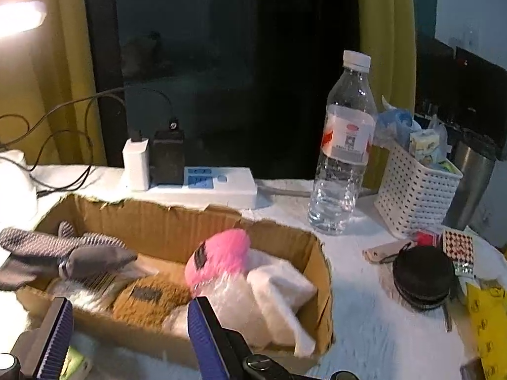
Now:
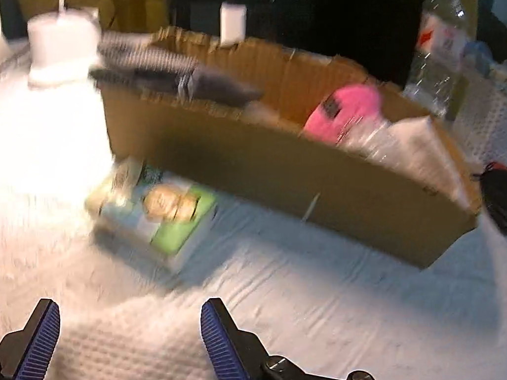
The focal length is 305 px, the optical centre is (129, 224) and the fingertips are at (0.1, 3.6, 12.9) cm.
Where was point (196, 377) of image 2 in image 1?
out of view
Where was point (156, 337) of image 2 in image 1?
out of view
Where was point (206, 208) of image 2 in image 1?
[77, 364]
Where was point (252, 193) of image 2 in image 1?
[121, 342]
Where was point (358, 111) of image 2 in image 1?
[219, 263]
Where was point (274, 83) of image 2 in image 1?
[158, 232]
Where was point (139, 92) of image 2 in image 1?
[25, 282]
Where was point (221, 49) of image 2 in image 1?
[111, 205]
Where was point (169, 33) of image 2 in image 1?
[68, 196]
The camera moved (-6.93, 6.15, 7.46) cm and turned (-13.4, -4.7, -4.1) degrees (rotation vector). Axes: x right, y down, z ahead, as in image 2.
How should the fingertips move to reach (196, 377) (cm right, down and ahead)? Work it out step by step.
Match in image 1: out of view, so can't triangulate
Estimated depth ≈ 11.8 cm
Right of the camera ≈ 2.9 cm
Down from the camera ≈ 6.7 cm
Offset = (right, down, depth) - fingertips = (2.9, 6.7, 11.8) - (0.1, 3.6, 12.9) = (2.8, 3.1, -1.1) cm
If I closed now, would that point be between the fingertips? no
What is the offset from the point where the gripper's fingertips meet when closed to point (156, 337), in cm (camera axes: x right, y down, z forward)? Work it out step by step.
Match in image 1: out of view, so can't triangulate
Estimated depth ≈ 12.9 cm
Right of the camera ≈ 1.2 cm
Down from the camera ≈ 5.1 cm
Offset = (right, down, depth) - fingertips = (1.2, 5.1, 12.9) - (0.1, 3.6, 12.9) = (1.1, 1.5, 0.0) cm
If I closed now, would that point be between the fingertips? maybe
